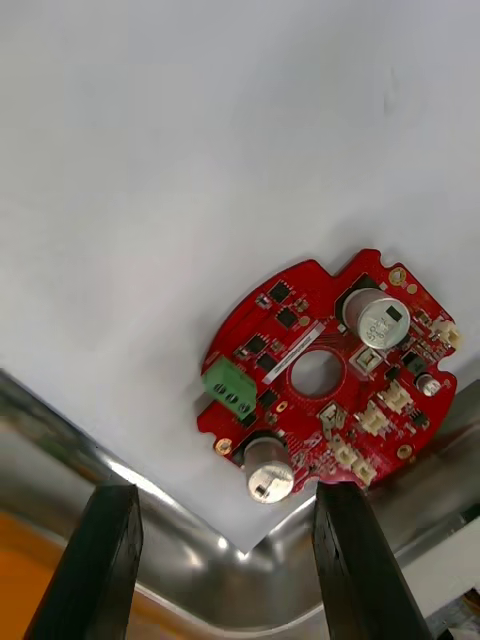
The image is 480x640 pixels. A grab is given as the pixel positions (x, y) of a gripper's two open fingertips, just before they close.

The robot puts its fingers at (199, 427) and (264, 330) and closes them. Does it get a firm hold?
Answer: Yes

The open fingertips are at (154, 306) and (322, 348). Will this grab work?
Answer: No

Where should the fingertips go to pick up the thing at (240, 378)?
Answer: [[200, 414], [265, 346]]

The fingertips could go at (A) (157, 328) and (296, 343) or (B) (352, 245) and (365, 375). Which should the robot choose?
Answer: B

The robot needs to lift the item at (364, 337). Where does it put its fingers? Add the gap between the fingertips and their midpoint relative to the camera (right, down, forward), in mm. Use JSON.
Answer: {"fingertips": [[331, 358], [405, 261]], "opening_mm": 39, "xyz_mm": [44, 0, 127]}

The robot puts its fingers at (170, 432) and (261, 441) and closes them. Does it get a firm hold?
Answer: No

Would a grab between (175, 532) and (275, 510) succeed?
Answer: No

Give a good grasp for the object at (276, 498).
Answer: [[212, 471], [317, 445]]

